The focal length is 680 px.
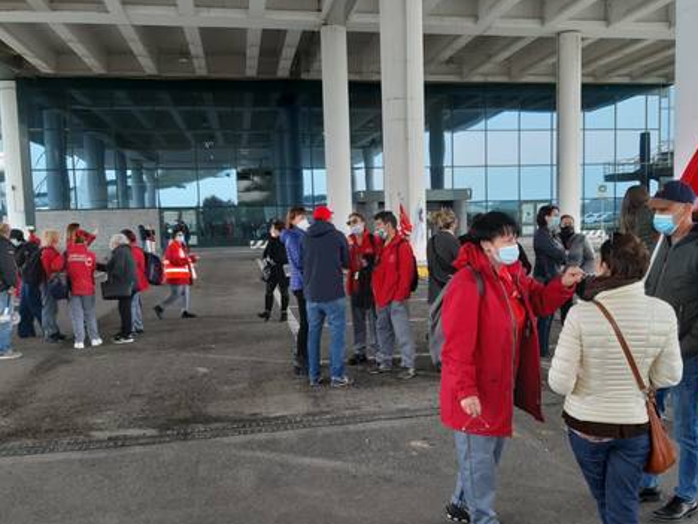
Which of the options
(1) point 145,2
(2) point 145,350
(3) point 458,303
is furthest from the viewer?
(1) point 145,2

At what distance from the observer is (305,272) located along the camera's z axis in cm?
730

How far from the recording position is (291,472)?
4.86 m

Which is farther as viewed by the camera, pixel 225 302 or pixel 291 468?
pixel 225 302

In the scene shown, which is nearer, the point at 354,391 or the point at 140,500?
the point at 140,500

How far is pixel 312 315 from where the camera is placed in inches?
285

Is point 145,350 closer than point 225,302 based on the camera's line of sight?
Yes

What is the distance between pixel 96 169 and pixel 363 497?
1256 inches

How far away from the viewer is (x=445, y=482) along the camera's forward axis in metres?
4.57

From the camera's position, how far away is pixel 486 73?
34.0 m

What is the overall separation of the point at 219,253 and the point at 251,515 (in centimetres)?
3040

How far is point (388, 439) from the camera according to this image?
549 cm

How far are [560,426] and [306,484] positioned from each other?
2359 millimetres

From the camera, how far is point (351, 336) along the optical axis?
10.4m

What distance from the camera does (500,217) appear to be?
3.61 m

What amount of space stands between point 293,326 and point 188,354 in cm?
248

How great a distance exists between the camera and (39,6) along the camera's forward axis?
22068 millimetres

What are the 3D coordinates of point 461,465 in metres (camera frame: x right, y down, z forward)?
(0.62, 1.12, 3.68)

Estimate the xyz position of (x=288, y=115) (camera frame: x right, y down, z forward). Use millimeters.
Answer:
(-2977, -7249, 34002)

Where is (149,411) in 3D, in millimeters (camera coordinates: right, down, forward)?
(-1933, 1454, 6636)

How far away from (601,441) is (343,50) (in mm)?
23522

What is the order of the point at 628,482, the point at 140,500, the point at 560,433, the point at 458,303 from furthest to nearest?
1. the point at 560,433
2. the point at 140,500
3. the point at 458,303
4. the point at 628,482

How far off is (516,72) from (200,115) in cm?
1574
